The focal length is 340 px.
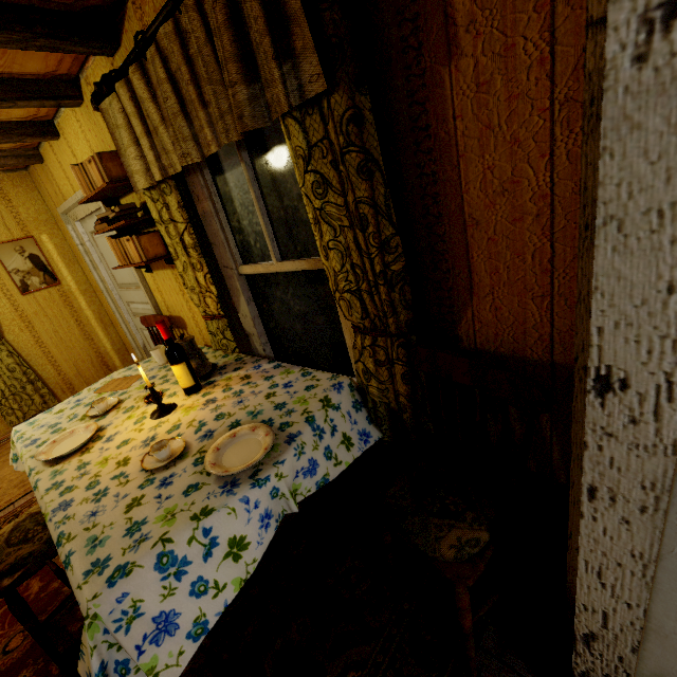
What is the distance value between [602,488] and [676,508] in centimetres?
11

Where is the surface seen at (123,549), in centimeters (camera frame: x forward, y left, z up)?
(113, 72, -70)

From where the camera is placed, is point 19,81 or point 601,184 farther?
point 19,81

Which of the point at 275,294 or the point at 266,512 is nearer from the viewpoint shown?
the point at 266,512

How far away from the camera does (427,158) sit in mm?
1178

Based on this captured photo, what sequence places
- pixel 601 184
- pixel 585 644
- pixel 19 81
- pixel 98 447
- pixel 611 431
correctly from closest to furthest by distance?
pixel 601 184
pixel 611 431
pixel 585 644
pixel 98 447
pixel 19 81

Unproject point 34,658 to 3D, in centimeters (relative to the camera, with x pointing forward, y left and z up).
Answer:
(174, 156, -164)

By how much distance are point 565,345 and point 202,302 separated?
2165 mm

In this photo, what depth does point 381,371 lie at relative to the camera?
161 centimetres

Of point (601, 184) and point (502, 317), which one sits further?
point (502, 317)

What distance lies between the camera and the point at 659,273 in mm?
479

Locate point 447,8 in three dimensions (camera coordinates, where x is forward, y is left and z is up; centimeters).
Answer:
(96, -31, 94)

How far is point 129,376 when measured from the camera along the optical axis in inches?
103

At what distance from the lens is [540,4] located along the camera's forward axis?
85 centimetres

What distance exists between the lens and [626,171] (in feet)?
1.49

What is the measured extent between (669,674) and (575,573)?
0.27 m

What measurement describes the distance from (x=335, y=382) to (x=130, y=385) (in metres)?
1.62

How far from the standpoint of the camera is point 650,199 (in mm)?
451

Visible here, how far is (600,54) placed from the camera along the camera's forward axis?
0.52 metres

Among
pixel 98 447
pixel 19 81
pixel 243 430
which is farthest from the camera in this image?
pixel 19 81

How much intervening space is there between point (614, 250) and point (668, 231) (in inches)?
2.3

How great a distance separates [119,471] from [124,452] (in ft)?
0.49

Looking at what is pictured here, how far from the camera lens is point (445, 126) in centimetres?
110
